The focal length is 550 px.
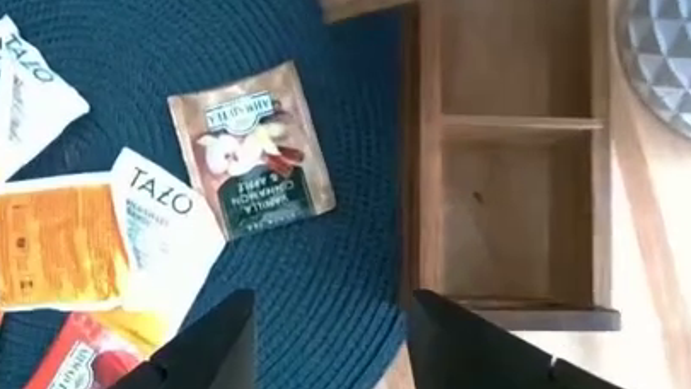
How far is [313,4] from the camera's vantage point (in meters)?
0.29

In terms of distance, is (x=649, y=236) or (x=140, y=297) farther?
(x=649, y=236)

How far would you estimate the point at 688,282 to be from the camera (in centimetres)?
28.8

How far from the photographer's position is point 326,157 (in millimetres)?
281

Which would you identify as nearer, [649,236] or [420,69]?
[420,69]

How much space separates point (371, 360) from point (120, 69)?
7.69 inches

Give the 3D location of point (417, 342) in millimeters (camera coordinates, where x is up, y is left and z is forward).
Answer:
(-26, -12, 99)

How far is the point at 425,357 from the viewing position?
0.10m

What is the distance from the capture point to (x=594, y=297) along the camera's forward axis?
234 mm

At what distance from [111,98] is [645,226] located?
0.28 meters

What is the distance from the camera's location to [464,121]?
23.9 centimetres

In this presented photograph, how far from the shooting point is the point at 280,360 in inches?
10.54

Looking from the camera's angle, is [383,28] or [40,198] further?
[383,28]

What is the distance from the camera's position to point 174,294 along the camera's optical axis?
26.3 cm

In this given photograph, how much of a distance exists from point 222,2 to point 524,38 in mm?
153

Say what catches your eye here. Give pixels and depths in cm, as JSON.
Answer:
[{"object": "dark mat", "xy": [159, 11], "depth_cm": 28.2}]

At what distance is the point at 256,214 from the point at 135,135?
7.5 cm

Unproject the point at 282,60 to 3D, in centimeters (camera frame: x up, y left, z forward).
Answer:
(6.8, 3.3, 28.4)
